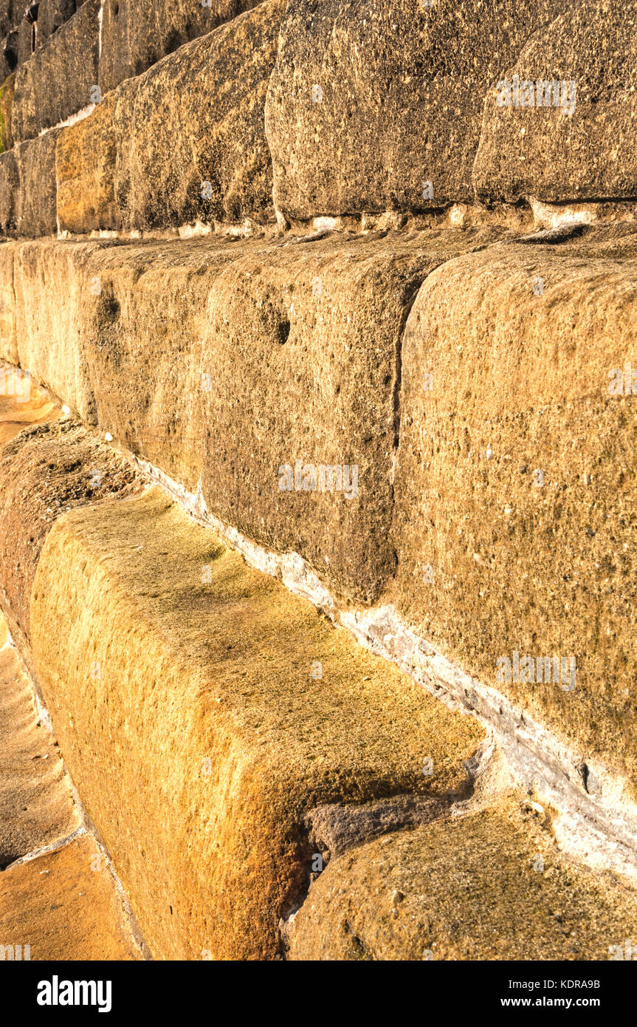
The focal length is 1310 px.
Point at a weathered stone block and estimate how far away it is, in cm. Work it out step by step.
Position in the image: (215, 722)
Endpoints: (71, 513), (310, 861)
Size in the image = sqrt((310 - 71)**2 + (861 - 513)**2) = 422 px
Actual size ~ 42.0 cm
Depth = focal length * actual size / size in the image = 1310 * 42.0 / 422 = 130.4 cm
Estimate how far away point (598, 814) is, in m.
1.04
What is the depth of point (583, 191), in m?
1.20
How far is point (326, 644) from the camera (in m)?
1.35
